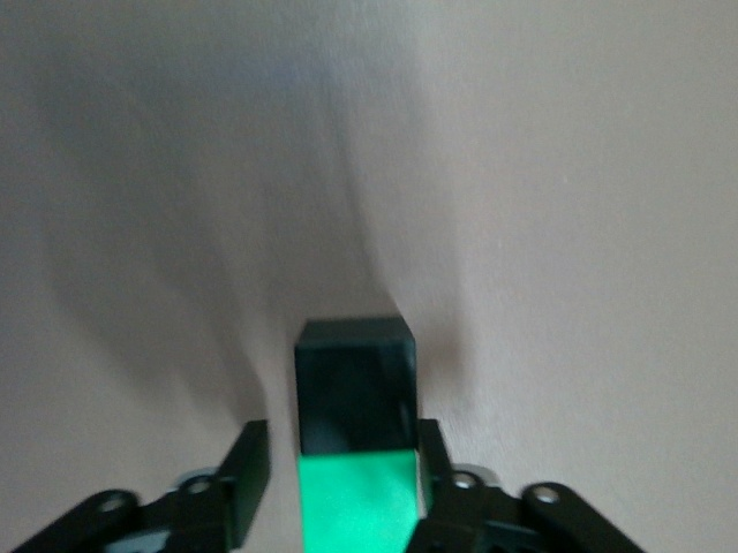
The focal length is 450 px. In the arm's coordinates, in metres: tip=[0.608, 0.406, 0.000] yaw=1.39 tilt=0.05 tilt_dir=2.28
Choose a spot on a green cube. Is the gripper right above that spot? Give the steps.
Green cube: at (356, 501)
Spot straight below the gripper: (342, 440)
Gap right in the picture ≈ 0.005 m
Gap up in the picture ≈ -0.001 m
Picture right, in the arm's axes = (cos(yaw), sin(yaw)) = (cos(1.39), sin(1.39)) = (0.180, 0.984)
Picture up, in the arm's axes = (-sin(yaw), cos(yaw)) = (-0.984, 0.180)
Move = gap right × picture right + gap up × picture up = 0.005 × (0.180, 0.984) + (-0.001) × (-0.984, 0.180) = (0.002, 0.005) m
New position = tip + move = (0.608, 0.406) + (0.002, 0.005) = (0.610, 0.411) m
Length of the move = √(0.002² + 0.005²) = 0.005 m
Lined up (within 0.02 m)? 0.005 < 0.02, so yes
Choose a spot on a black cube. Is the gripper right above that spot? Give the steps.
Black cube: at (354, 386)
Spot straight below the gripper: (342, 440)
Gap right in the picture ≈ 0.005 m
Gap up in the picture ≈ 0.032 m
Picture right, in the arm's axes = (cos(yaw), sin(yaw)) = (cos(1.39), sin(1.39)) = (0.180, 0.984)
Picture up, in the arm's axes = (-sin(yaw), cos(yaw)) = (-0.984, 0.180)
Move = gap right × picture right + gap up × picture up = 0.005 × (0.180, 0.984) + 0.032 × (-0.984, 0.180) = (-0.031, 0.011) m
New position = tip + move = (0.608, 0.406) + (-0.031, 0.011) = (0.577, 0.417) m
Length of the move = √((-0.031)² + 0.011²) = 0.033 m
Lined up (within 0.02 m)? 0.033 ≥ 0.02, so no
